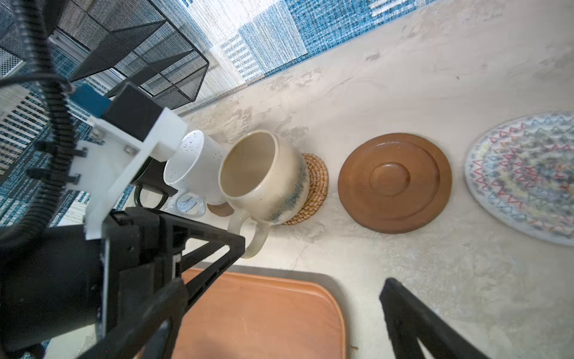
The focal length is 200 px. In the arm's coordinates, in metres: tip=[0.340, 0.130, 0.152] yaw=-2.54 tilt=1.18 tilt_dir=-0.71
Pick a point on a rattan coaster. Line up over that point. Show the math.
Rattan coaster: pixel (315, 165)
Spot straight below the gripper: (360, 313)
Offset right in the picture ≈ -0.020 m
Offset up in the picture ≈ 0.168 m
Picture right, in the arm's axes = (cos(yaw), sin(yaw)) = (cos(-2.54), sin(-2.54)) = (-0.824, -0.566)
Picture up, in the arm's axes = (-sin(yaw), cos(yaw)) = (0.566, -0.824)
Move = offset right * picture right + offset up * picture up = -0.020 * (-0.824, -0.566) + 0.168 * (0.566, -0.824) = (0.112, -0.127) m
Goal = tip + move = (0.340, 0.130) + (0.112, -0.127) = (0.452, 0.003) m
Length of the move = sqrt(0.112^2 + (-0.127)^2) = 0.169 m
Lined up to begin with (within 0.02 m)? 0.169 >= 0.02, so no
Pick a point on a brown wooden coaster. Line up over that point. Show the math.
Brown wooden coaster: pixel (395, 175)
Spot straight below the gripper: (360, 313)
Offset right in the picture ≈ 0.069 m
Offset up in the picture ≈ 0.115 m
Picture right, in the arm's axes = (cos(yaw), sin(yaw)) = (cos(-2.54), sin(-2.54)) = (-0.824, -0.566)
Picture up, in the arm's axes = (-sin(yaw), cos(yaw)) = (0.566, -0.824)
Move = offset right * picture right + offset up * picture up = 0.069 * (-0.824, -0.566) + 0.115 * (0.566, -0.824) = (0.008, -0.134) m
Goal = tip + move = (0.340, 0.130) + (0.008, -0.134) = (0.348, -0.004) m
Length of the move = sqrt(0.008^2 + (-0.134)^2) = 0.134 m
Lined up to begin with (within 0.02 m)? 0.134 >= 0.02, so no
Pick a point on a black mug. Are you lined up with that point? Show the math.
Black mug: pixel (144, 180)
Spot straight below the gripper: (360, 313)
Offset right in the picture ≈ -0.302 m
Offset up in the picture ≈ 0.195 m
Picture right, in the arm's axes = (cos(yaw), sin(yaw)) = (cos(-2.54), sin(-2.54)) = (-0.824, -0.566)
Picture up, in the arm's axes = (-sin(yaw), cos(yaw)) = (0.566, -0.824)
Move = offset right * picture right + offset up * picture up = -0.302 * (-0.824, -0.566) + 0.195 * (0.566, -0.824) = (0.359, 0.010) m
Goal = tip + move = (0.340, 0.130) + (0.359, 0.010) = (0.699, 0.140) m
Length of the move = sqrt(0.359^2 + 0.010^2) = 0.359 m
Lined up (within 0.02 m)? 0.359 >= 0.02, so no
